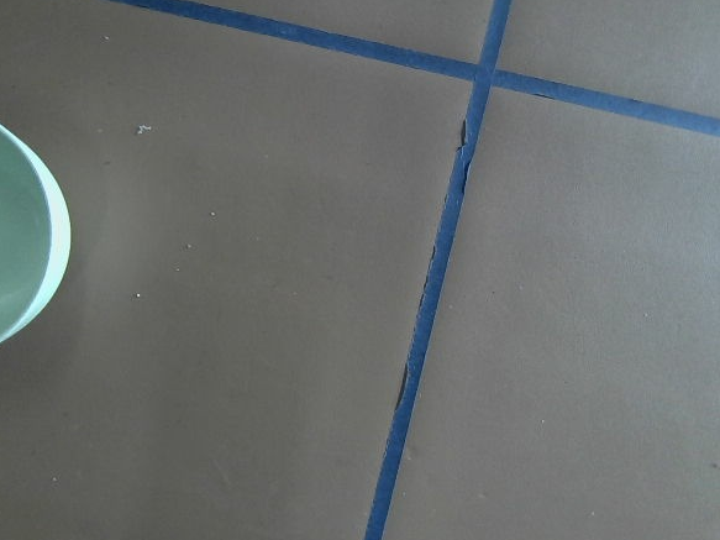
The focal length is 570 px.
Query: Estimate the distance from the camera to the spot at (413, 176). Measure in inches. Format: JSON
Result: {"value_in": 13.4}
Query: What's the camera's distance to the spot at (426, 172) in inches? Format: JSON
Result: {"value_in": 13.4}
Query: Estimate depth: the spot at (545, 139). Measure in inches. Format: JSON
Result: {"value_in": 13.4}
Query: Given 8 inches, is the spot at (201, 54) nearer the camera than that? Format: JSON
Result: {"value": false}
